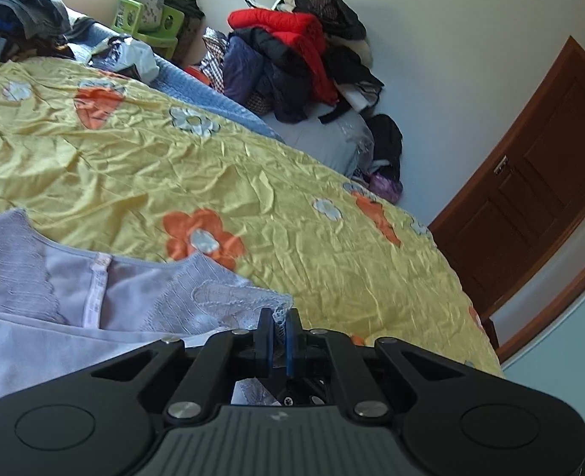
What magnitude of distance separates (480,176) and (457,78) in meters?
0.630

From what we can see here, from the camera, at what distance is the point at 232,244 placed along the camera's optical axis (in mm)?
354

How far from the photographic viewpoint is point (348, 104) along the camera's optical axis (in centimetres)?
157.1

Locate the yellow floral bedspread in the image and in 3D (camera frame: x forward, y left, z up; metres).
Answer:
[240, 161], at (0.513, 0.085, 0.126)

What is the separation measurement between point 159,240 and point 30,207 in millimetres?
137

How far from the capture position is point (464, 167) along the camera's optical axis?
70.53 inches

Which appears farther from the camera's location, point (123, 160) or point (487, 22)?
point (487, 22)

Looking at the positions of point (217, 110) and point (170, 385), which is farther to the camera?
point (217, 110)

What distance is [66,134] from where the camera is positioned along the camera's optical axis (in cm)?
31.6

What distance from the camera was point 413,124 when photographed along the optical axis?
5.908 ft

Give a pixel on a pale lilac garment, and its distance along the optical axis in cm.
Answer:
(70, 297), 19.3 cm

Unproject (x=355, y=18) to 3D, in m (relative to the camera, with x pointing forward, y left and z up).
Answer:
(1.341, -0.337, 1.123)

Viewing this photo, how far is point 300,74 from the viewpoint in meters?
1.319

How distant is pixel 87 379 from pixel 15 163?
317 millimetres

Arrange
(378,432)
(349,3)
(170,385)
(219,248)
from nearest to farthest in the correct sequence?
(378,432) → (170,385) → (219,248) → (349,3)

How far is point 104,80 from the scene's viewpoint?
474 mm

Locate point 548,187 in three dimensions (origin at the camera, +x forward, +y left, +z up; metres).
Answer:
(1.614, -1.728, 0.340)

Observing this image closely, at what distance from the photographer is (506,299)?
6.527ft

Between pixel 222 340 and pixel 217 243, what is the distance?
0.251 meters
